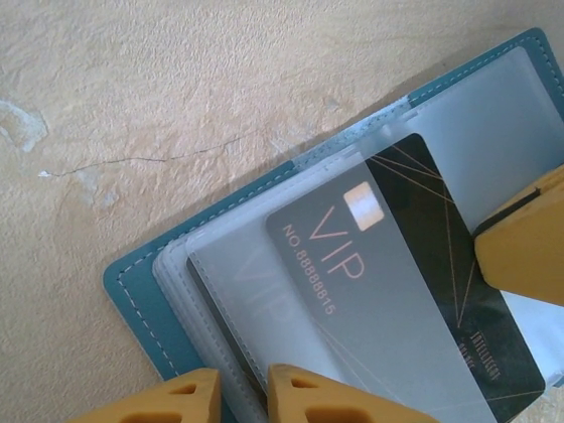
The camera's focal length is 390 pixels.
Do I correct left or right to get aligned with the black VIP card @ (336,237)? right
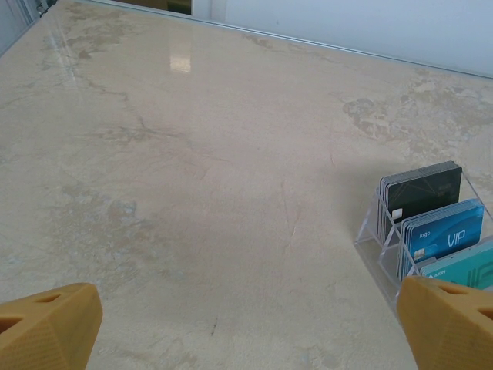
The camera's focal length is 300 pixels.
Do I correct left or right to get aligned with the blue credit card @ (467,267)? right
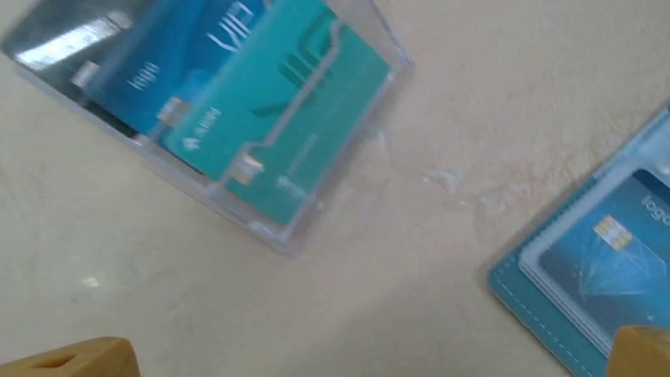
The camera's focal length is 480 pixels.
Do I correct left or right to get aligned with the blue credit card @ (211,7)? left
